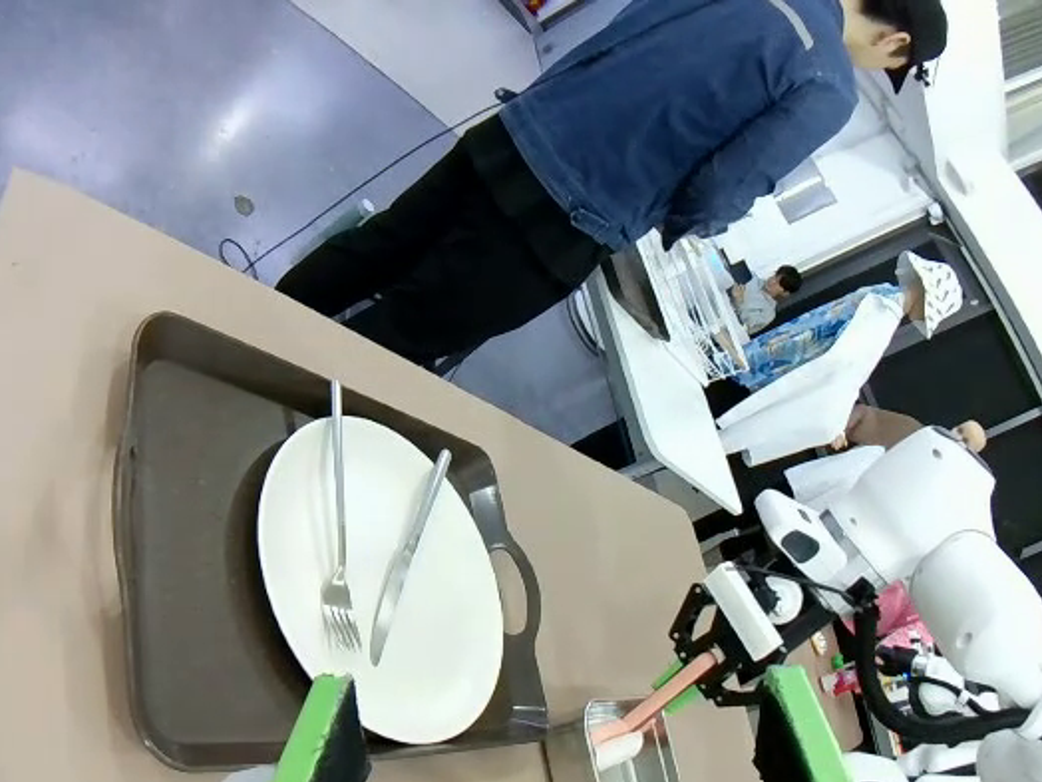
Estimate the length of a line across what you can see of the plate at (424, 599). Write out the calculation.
Physical size ≈ 25.0 cm
Opposite edges: (311, 426), (450, 739)
Size in pixels = sqrt((450 - 311)^2 + (739 - 426)^2) = 342 px
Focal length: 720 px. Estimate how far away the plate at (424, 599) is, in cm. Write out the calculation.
Distance from the camera = focal length * physical size / size in pixels = 720 * 25.0 / 342 = 52.6 cm
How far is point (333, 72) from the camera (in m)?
2.47
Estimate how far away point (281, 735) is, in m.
0.41
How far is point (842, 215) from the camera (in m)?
4.21
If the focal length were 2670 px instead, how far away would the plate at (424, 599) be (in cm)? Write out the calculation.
Distance from the camera = focal length * physical size / size in pixels = 2670 * 25.0 / 342 = 195.2 cm
